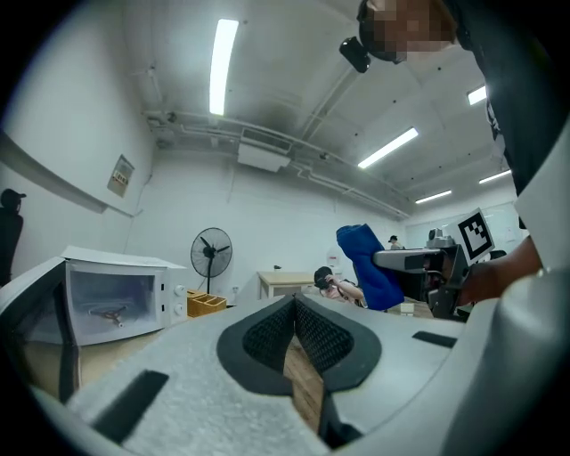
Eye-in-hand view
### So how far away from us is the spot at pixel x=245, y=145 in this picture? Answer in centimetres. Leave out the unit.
208.3

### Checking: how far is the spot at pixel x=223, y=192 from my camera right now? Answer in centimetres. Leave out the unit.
246.6

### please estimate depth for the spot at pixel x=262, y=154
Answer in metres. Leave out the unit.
2.312

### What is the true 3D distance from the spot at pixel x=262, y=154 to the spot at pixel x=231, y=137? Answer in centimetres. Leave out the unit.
68.8

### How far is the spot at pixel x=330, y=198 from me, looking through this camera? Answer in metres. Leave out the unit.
3.505

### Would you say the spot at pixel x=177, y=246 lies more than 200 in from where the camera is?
Nope

